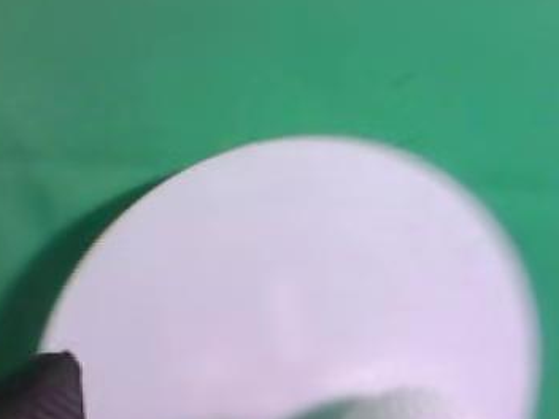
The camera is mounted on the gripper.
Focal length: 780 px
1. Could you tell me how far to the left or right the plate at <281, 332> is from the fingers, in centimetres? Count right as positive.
-2.2
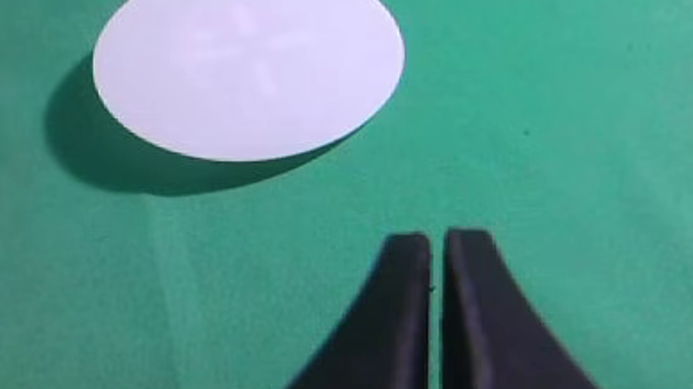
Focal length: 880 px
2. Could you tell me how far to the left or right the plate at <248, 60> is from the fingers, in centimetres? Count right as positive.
-7.2
